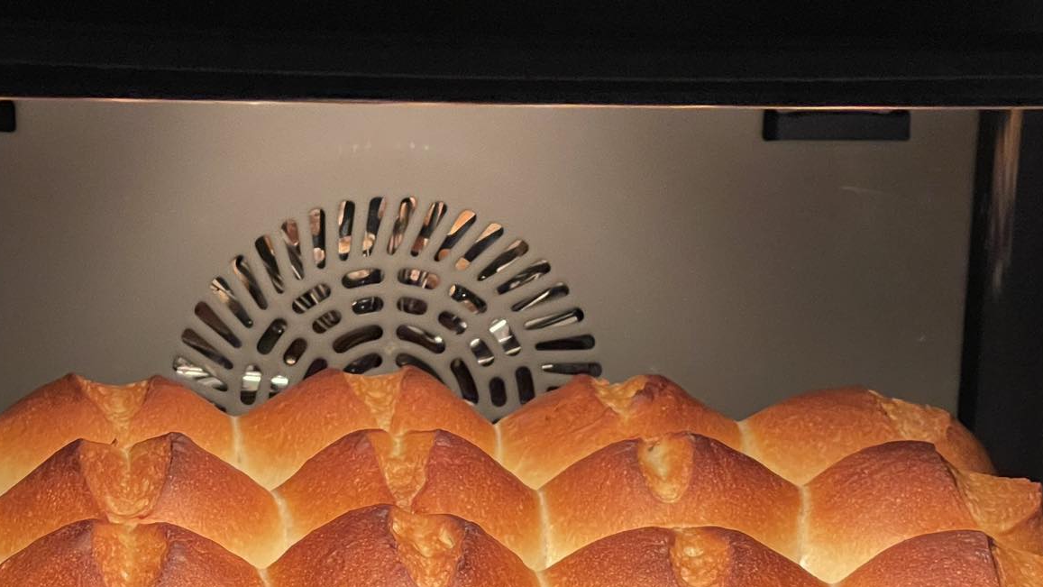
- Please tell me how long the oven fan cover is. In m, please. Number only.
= 0.137
